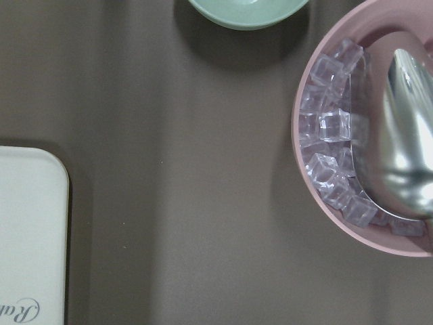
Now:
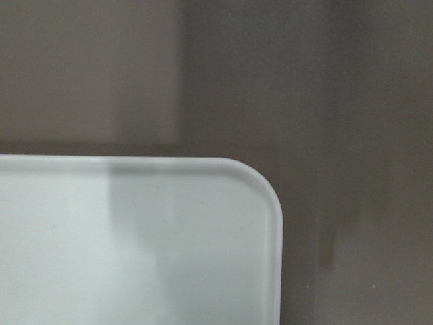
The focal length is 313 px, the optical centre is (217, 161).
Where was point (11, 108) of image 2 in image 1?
out of view
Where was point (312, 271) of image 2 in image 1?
[90, 214]
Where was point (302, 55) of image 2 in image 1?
[85, 94]
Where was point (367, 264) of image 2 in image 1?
[119, 210]
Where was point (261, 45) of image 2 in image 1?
[63, 87]
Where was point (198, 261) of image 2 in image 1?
[25, 206]
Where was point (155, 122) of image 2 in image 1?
[3, 126]
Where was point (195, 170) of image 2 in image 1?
[24, 154]
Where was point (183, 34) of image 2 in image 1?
[20, 78]
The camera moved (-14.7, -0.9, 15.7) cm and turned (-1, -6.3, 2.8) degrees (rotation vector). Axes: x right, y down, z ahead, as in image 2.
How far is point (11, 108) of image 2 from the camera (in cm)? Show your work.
Same point in image 1: out of view, so can't triangulate
Depth by eye ≈ 18.8 cm
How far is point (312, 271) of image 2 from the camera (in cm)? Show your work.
Same point in image 1: (90, 214)
Lens distortion: small
With the camera's turn undone = (90, 214) rotated by (1, 6.3, -2.8) degrees = (131, 212)
Disparity in x = 131 - 312 = -181 px
Pixels from centre = 131 - 217 = -86 px
Depth = (focal length × move right - pixels from centre × move ahead) / disparity = (313 × (-14.7) - (-86) × 15.7) / (-181) = (-4601.1 - (-1350.2)) / (-181) = -3250.9 / (-181) = 18.0 cm
